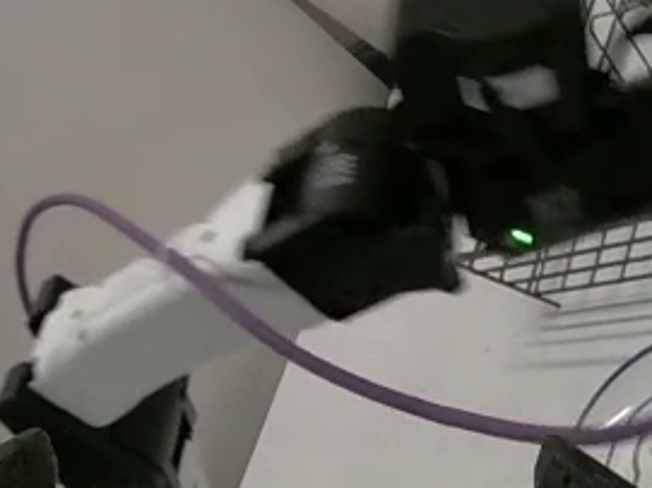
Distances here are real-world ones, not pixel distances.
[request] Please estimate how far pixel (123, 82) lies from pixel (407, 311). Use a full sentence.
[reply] The distance of pixel (123, 82) from pixel (407, 311) is about 0.474 m.
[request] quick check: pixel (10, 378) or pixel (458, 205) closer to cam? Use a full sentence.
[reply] Of pixel (10, 378) and pixel (458, 205), the lower depth value goes to pixel (458, 205).
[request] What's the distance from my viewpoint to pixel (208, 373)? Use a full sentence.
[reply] Looking through the camera, pixel (208, 373) is about 1.186 m away.
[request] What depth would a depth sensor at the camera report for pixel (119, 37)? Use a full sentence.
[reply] From the viewpoint of this photo, pixel (119, 37) is 1.196 m away.
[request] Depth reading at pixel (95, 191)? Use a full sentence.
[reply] Pixel (95, 191) has a depth from the camera of 1.147 m.
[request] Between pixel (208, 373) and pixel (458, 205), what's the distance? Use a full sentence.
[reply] Measured in 3D, the distance from pixel (208, 373) to pixel (458, 205) is 0.841 m.
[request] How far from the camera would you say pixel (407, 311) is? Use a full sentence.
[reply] Pixel (407, 311) has a depth from the camera of 0.987 m.
